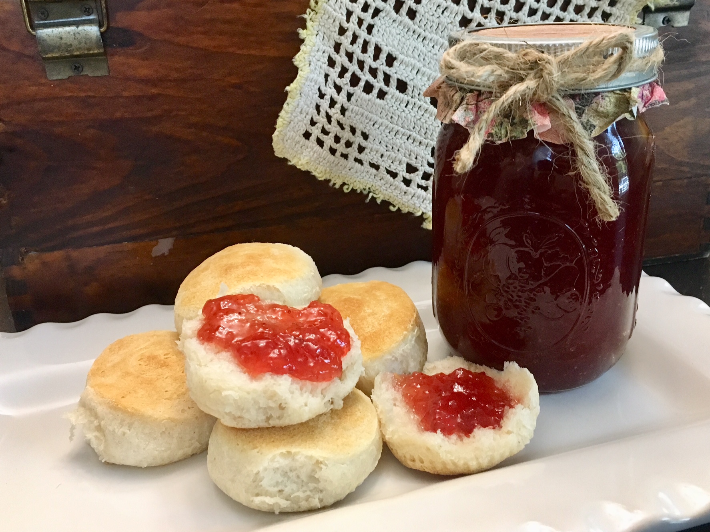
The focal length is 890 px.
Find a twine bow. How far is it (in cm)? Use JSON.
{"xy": [546, 89], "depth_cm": 29.0}
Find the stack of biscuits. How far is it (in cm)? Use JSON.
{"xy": [278, 409], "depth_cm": 29.6}
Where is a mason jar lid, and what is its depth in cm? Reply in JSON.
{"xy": [565, 43], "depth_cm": 29.1}
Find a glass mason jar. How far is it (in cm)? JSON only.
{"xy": [539, 253], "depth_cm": 32.0}
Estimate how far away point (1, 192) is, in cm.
39.5
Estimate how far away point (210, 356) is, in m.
0.303
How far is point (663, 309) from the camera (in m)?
0.399
